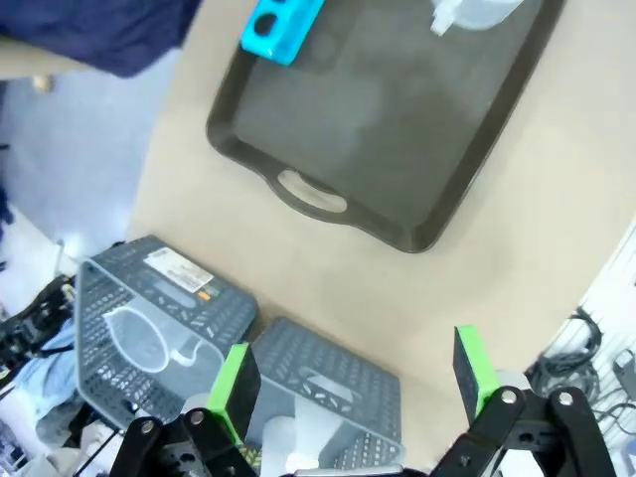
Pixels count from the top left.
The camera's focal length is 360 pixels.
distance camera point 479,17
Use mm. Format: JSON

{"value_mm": 261}

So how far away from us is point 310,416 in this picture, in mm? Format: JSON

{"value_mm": 436}

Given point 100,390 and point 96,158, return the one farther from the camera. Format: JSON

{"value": "point 96,158"}

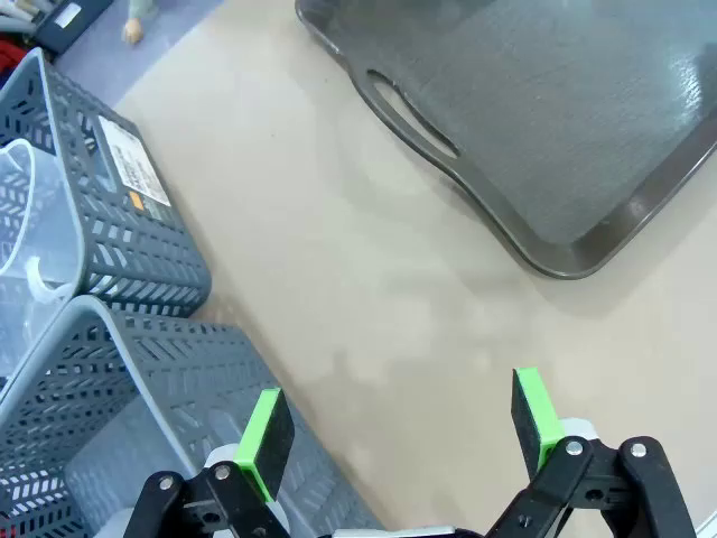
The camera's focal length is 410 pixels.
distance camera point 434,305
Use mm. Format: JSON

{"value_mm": 243}

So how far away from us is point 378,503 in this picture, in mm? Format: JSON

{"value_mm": 239}

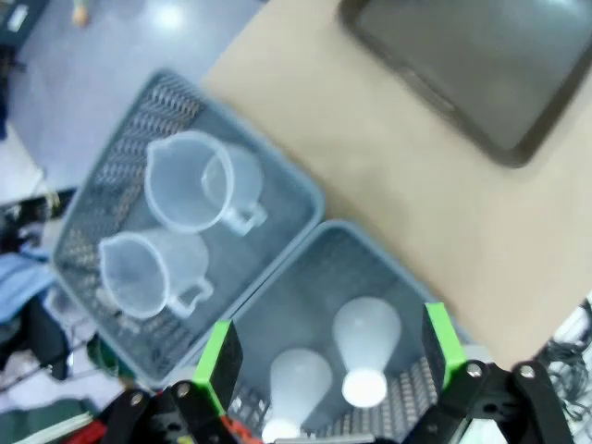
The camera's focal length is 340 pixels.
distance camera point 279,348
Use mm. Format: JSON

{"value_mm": 438}

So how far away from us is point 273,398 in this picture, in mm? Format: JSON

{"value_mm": 358}

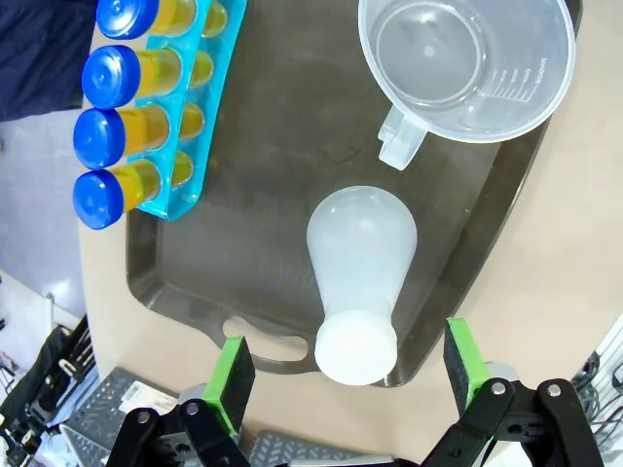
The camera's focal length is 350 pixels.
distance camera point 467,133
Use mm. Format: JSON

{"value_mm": 131}

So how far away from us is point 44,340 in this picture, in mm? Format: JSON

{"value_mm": 1983}

